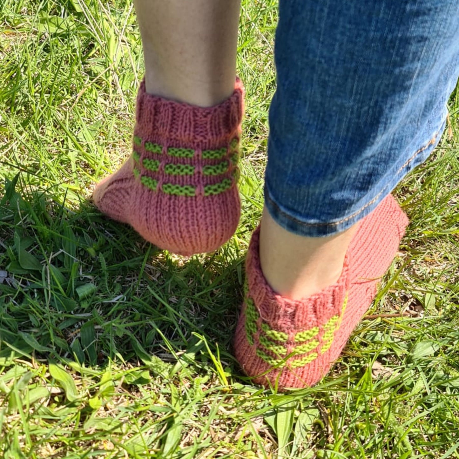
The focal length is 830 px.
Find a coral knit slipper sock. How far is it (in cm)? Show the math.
Location: (318, 316)
Endpoints: (248, 374), (406, 217)
Size in pixels = sqrt((406 - 248)**2 + (374 - 217)**2) = 223 px
True size ~ 19.0 cm
Distance = focal length * true size / size in pixels = 830 * 19.0 / 223 = 70.7 cm
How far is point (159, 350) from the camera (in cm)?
73.1
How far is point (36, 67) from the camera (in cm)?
90.2
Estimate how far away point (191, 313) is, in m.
0.760
